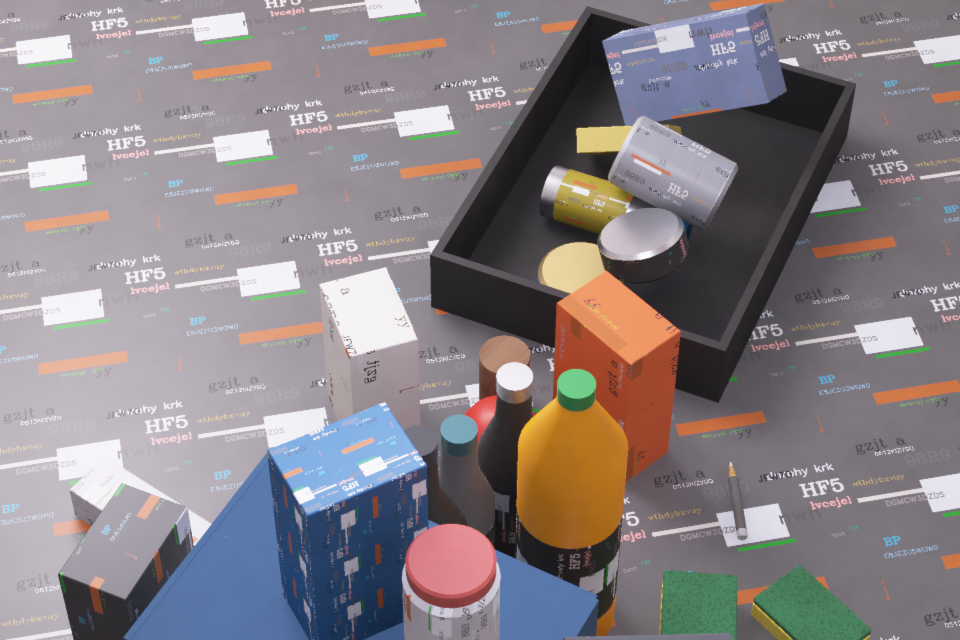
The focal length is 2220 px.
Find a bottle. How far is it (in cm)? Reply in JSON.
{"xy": [573, 492], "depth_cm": 174.8}
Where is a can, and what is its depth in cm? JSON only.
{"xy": [643, 245], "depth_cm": 212.1}
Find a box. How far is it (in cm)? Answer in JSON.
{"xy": [622, 361], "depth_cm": 192.3}
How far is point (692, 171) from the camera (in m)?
2.152
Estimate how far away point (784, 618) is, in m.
1.914
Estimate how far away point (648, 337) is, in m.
1.934
